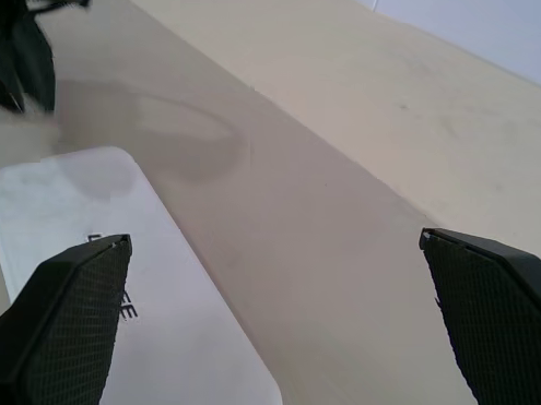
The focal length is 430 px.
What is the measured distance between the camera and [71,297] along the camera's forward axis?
6.8 centimetres

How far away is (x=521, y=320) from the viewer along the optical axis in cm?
6.9

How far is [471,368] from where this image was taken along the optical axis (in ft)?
0.270

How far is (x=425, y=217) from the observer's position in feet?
1.110

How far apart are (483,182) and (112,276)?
382mm

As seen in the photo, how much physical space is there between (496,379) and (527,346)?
11 millimetres

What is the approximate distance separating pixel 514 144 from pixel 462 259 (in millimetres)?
438

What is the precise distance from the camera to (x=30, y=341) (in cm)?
5.7

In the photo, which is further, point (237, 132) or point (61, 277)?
point (237, 132)

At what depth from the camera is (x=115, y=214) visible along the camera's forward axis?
0.232 m

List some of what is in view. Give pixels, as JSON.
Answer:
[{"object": "case", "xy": [151, 323]}]

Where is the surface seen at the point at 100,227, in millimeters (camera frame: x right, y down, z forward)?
(-91, 13, 224)

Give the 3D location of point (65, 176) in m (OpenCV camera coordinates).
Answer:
(-0.121, -0.016, 0.246)

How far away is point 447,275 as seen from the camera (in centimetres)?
9.3

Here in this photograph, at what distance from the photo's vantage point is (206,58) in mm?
462

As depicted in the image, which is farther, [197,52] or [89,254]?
[197,52]

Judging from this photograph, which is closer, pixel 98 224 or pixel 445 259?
pixel 445 259
